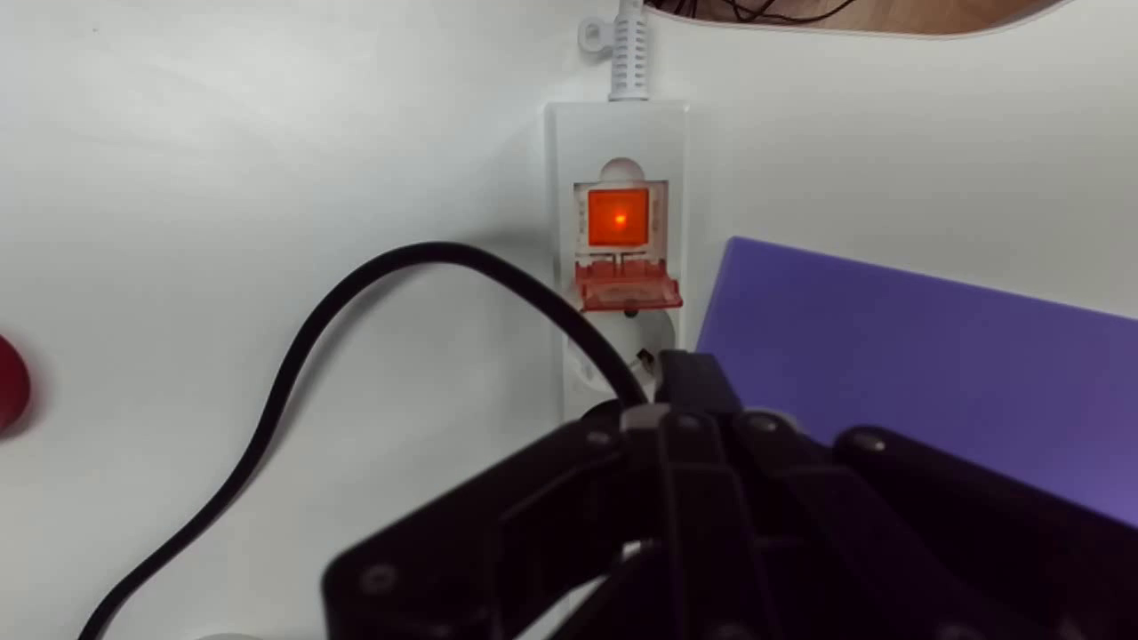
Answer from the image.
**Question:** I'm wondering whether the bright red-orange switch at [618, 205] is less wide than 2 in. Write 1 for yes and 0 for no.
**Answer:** 1

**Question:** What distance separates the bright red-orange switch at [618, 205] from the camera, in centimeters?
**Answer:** 23.3 cm from the camera.

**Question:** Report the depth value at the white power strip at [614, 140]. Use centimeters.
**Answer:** That's 22.4 cm.

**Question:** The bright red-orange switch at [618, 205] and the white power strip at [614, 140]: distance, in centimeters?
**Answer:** Best guess: 2.3 cm.

